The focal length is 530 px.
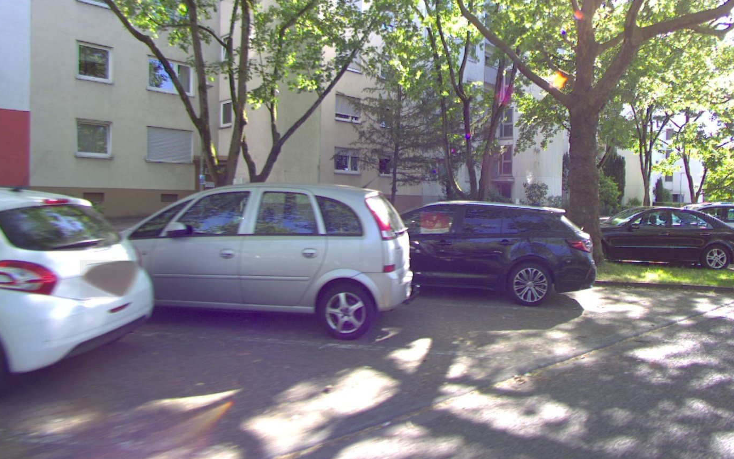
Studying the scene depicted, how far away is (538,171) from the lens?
3722 cm

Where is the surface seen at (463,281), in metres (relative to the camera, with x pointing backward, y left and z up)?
(-7.84, -1.44, -0.74)

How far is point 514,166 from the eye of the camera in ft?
127

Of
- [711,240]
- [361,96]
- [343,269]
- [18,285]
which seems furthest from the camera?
[361,96]

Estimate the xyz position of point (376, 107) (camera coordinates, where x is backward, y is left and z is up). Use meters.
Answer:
(-27.51, -0.49, 6.14)

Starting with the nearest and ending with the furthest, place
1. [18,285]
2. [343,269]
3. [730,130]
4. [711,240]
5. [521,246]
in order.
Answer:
[18,285]
[343,269]
[521,246]
[711,240]
[730,130]

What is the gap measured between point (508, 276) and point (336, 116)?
71.7 ft

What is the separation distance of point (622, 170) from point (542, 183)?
13.9 m

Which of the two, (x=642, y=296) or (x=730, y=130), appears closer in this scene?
(x=642, y=296)

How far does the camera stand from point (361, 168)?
29678 millimetres

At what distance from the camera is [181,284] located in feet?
19.4

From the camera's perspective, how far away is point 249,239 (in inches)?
228

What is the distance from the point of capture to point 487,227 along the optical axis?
25.6ft

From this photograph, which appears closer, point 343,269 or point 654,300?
point 343,269

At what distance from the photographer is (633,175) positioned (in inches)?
2054

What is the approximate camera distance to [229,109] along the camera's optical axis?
78.1 feet

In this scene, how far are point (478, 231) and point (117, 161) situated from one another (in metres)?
17.4

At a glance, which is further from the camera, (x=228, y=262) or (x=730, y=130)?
(x=730, y=130)

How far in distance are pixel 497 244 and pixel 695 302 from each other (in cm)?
331

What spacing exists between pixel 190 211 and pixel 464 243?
382cm

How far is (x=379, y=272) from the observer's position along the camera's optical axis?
222 inches

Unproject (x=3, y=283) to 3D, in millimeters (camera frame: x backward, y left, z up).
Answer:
(-3808, 2499, -349)

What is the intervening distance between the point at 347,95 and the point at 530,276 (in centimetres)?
2030
